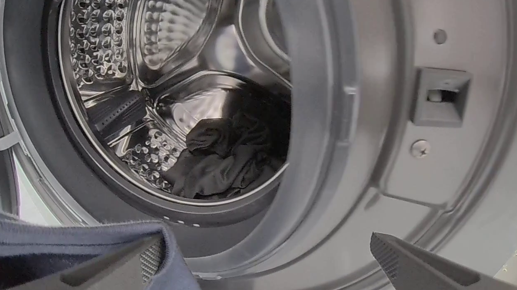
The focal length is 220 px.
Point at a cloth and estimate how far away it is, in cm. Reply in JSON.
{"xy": [226, 159], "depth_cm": 32.5}
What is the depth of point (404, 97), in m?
0.068
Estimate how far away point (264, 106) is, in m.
0.392
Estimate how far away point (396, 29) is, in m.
0.061
